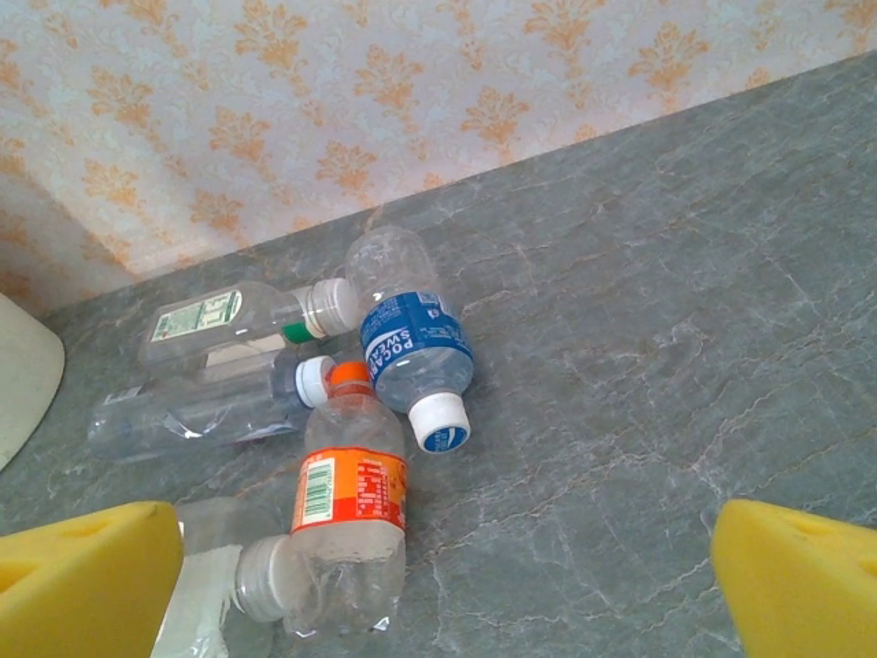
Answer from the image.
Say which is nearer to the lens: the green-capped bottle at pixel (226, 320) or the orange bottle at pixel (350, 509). The orange bottle.
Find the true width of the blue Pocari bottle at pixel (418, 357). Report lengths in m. 0.059 m.
